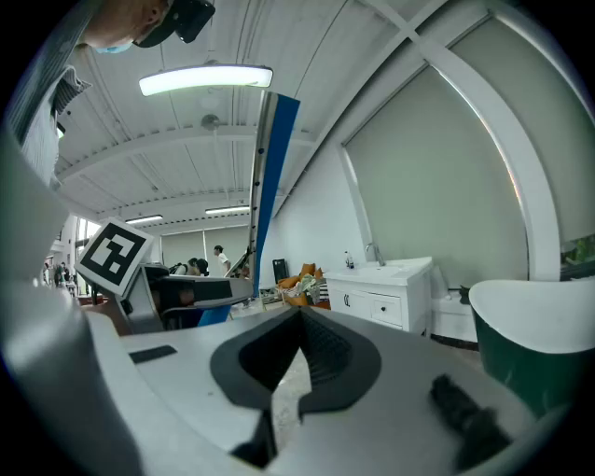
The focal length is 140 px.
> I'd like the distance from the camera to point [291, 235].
4.06 metres
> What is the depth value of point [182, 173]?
2.13 metres
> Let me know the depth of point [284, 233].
4.64 metres
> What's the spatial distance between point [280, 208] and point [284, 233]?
0.93 metres
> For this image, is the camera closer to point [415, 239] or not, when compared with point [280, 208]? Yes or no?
yes
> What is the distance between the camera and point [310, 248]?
3.05 metres
